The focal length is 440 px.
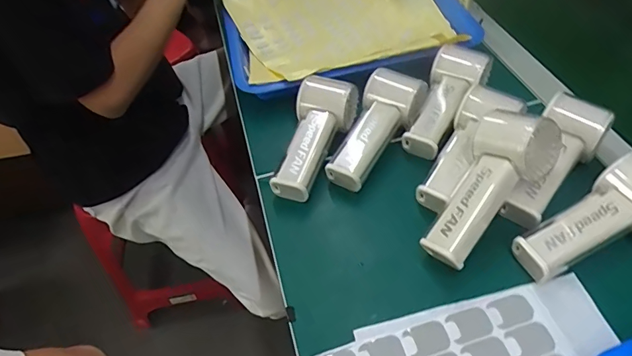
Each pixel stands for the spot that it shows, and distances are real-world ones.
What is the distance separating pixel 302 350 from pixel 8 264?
142.7 centimetres

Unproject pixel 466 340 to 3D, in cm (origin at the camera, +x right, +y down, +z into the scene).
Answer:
(11.8, 12.8, 33.9)

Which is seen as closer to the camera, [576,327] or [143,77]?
[576,327]

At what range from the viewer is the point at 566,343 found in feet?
1.069

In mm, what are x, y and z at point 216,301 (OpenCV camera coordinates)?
(-262, 326, 1174)

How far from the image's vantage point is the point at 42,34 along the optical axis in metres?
0.614

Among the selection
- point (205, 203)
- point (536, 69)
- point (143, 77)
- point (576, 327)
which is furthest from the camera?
point (205, 203)

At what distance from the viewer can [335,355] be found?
0.346 m

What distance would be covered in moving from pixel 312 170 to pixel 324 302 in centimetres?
14.3

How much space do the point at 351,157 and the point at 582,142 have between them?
224mm

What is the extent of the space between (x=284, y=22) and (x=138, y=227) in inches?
17.89

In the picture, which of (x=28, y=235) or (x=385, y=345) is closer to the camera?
(x=385, y=345)

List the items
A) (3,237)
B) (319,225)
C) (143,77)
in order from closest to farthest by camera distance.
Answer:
(319,225) < (143,77) < (3,237)

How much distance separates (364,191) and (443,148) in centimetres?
9.3

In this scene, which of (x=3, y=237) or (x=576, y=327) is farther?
(x=3, y=237)

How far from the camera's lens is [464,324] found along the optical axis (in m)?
0.347

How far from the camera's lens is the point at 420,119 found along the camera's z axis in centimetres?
47.5

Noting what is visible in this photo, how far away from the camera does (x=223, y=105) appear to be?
101.0cm

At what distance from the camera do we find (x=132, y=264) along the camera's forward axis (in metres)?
1.626

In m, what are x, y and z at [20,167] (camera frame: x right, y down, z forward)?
(-0.735, -0.026, 1.136)

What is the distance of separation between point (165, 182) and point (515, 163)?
24.27 inches

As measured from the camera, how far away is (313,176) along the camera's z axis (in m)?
0.461

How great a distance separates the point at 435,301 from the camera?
368 mm
